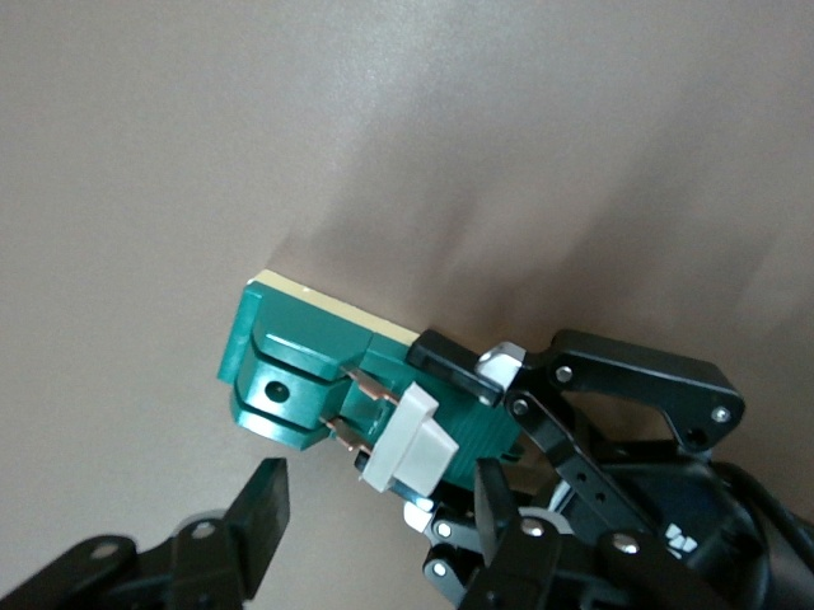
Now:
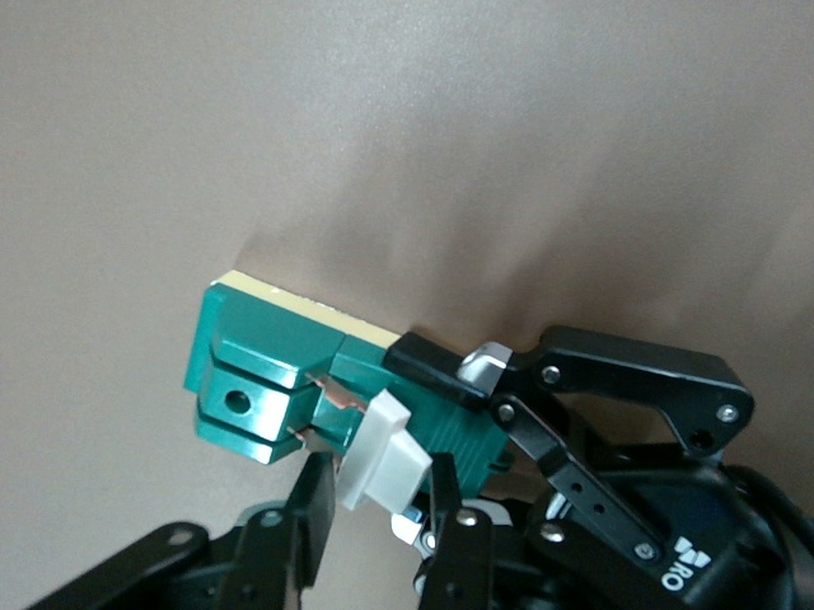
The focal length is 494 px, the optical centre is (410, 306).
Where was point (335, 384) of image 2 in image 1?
[366, 377]
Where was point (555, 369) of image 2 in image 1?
[568, 369]
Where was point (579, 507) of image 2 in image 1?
[582, 495]
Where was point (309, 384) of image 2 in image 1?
[343, 377]
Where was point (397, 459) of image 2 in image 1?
[427, 445]
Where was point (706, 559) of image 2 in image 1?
[693, 544]
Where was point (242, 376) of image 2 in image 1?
[282, 368]
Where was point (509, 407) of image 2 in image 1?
[523, 402]
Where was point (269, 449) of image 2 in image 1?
[302, 436]
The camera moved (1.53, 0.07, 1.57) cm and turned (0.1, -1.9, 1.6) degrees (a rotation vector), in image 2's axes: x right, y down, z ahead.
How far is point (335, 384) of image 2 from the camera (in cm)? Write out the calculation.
Match in image 1: (366, 377)
Lens distortion: small
Corrected for the turn = (366, 377) rotated by (-0.1, 1.9, -1.6) degrees = (384, 379)
Shift in x = 384 − 335 = 49 px
Pixels from centre = 384 − 410 = -26 px
Depth = (focal length × move right − pixels from centre × move ahead) ÷ shift = (494 × 1.53 − (-26) × 1.57) ÷ 49 = (755.82 − (-40.82)) ÷ 49 = 796.64 ÷ 49 = 16.3 cm
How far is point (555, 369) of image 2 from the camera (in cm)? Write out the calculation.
Match in image 1: (568, 369)
Lens distortion: small
Corrected for the turn = (568, 369) rotated by (-0.1, 1.9, -1.6) degrees = (588, 366)
Shift in x = 588 − 555 = 33 px
Pixels from centre = 588 − 410 = 178 px
Depth = (focal length × move right − pixels from centre × move ahead) ÷ shift = (494 × 1.53 − 178 × 1.57) ÷ 33 = (755.82 − 279.46) ÷ 33 = 476.36 ÷ 33 = 14.4 cm
